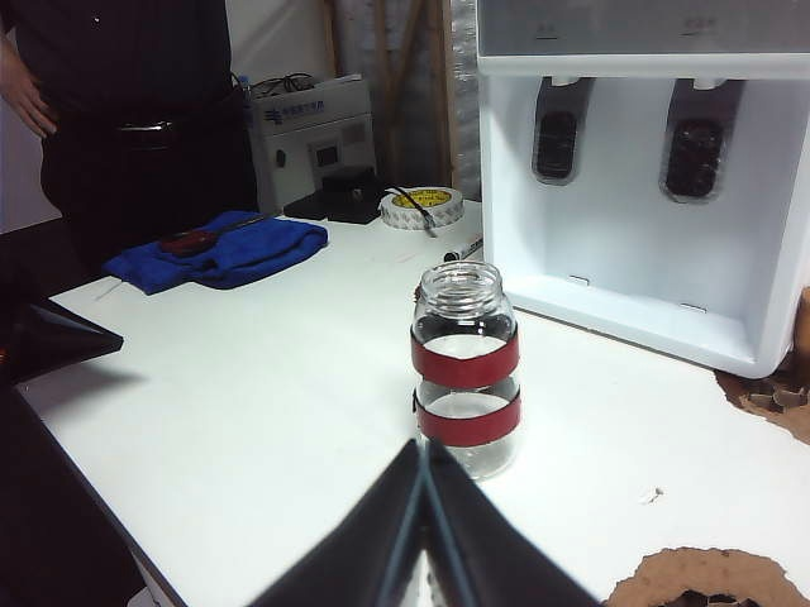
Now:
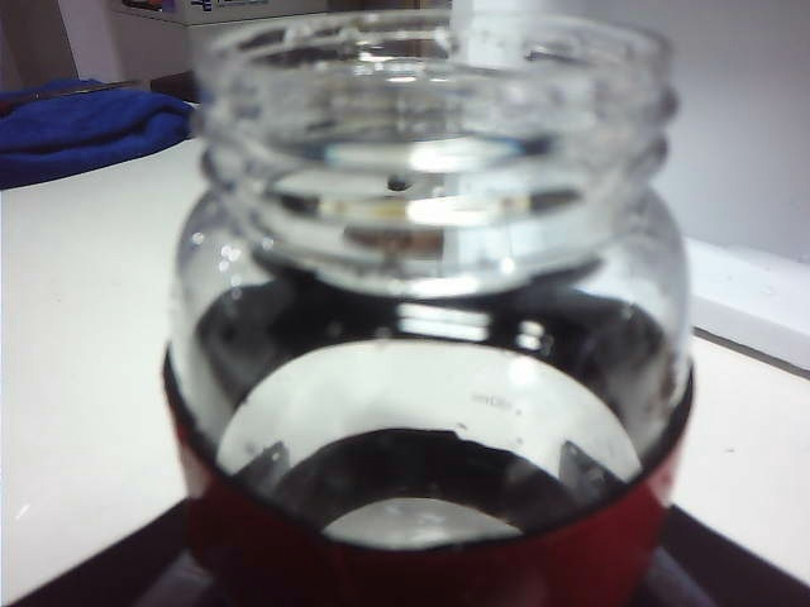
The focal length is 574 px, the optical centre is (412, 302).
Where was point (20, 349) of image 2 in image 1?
[297, 363]
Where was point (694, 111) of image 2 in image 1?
[601, 230]
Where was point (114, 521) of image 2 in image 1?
[369, 417]
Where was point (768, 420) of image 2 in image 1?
[637, 369]
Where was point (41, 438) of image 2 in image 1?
[326, 394]
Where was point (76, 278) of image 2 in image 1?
[304, 331]
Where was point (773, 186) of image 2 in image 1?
[642, 263]
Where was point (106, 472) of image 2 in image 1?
[358, 403]
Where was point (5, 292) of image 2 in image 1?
[273, 340]
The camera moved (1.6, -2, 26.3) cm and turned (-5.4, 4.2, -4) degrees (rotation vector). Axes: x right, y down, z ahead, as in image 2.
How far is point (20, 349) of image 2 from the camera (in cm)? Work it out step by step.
Same point in image 1: (297, 363)
Lens distortion: small
Corrected for the turn = (297, 363) rotated by (5.4, -4.2, 4) degrees = (251, 300)
Parallax in x = 251 - 20 = 231 px
Pixels from centre = 251 - 412 = -161 px
Depth = (focal length * move right - pixels from centre * move ahead) / parallax = (574 * 1.6 - (-161) * 26.3) / 231 = (918.4 - (-4234.3)) / 231 = 5152.7 / 231 = 22.3 cm
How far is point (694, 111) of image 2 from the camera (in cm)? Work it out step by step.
Same point in image 1: (601, 230)
Lens distortion: small
Corrected for the turn = (601, 230) rotated by (5.4, -4.2, 4) degrees = (564, 188)
Parallax in x = 564 - 694 = -130 px
Pixels from centre = 564 - 412 = 152 px
Depth = (focal length * move right - pixels from centre * move ahead) / parallax = (574 * 1.6 - 152 * 26.3) / (-130) = (918.4 - 3997.6) / (-130) = -3079.2 / (-130) = 23.7 cm
